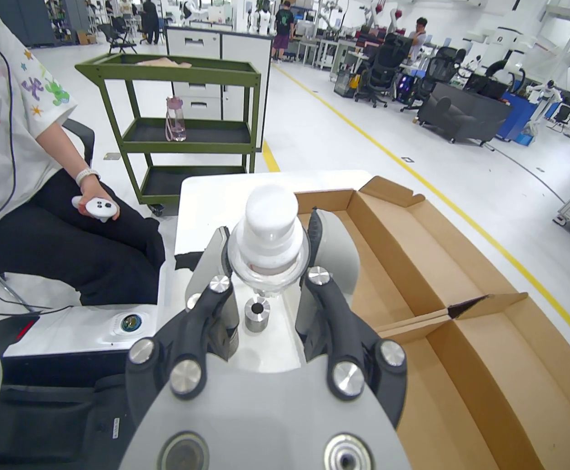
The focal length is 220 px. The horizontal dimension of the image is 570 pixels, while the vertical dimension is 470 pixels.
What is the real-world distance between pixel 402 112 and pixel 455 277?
4.20 metres

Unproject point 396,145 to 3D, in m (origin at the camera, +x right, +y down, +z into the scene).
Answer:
(1.275, -1.039, 2.470)

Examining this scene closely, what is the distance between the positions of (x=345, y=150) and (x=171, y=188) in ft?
5.62

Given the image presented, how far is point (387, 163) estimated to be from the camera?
2106 millimetres

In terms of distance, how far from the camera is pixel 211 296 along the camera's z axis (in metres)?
0.08

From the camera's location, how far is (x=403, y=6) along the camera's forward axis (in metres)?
4.43

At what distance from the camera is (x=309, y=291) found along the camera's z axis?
0.09 meters

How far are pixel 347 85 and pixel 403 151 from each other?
7.151ft

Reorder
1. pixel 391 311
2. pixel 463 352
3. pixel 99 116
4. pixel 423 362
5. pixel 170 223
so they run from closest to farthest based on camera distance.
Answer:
pixel 463 352, pixel 423 362, pixel 391 311, pixel 170 223, pixel 99 116

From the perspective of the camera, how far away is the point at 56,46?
12.765ft

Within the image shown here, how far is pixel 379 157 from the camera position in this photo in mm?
2189

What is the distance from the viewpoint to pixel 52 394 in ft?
1.52

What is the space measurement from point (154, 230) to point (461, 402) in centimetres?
80.7

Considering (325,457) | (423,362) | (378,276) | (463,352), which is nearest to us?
(325,457)

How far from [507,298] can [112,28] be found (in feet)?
21.45

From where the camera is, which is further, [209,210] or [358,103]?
[358,103]

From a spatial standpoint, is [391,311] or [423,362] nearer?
[423,362]

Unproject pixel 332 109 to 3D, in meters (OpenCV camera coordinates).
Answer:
(0.700, -1.872, 3.157)

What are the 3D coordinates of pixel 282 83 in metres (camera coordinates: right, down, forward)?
(-0.056, -2.818, 3.874)

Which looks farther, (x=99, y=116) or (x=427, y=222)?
(x=99, y=116)

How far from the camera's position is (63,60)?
3.43 meters

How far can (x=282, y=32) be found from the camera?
4.16 meters

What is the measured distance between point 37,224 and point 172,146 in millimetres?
681
